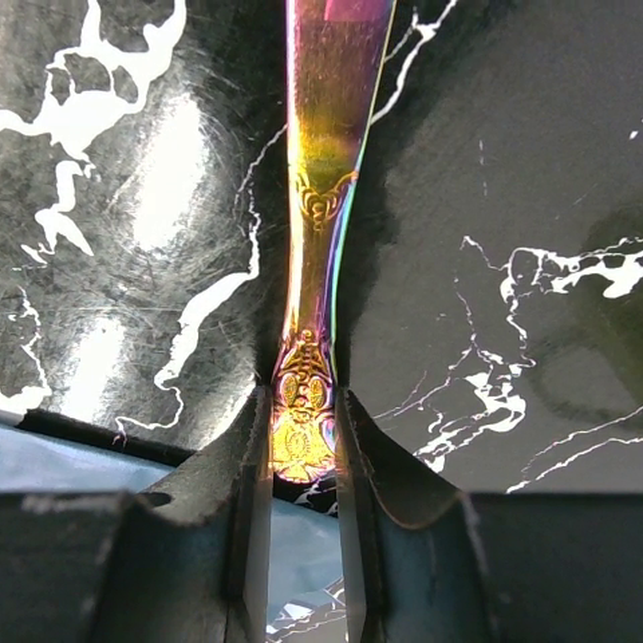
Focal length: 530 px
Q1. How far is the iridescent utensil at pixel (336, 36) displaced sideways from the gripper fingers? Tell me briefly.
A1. Around 0.6 cm to the right.

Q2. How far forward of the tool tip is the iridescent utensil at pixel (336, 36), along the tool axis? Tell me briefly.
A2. 1.4 cm from the fingertips.

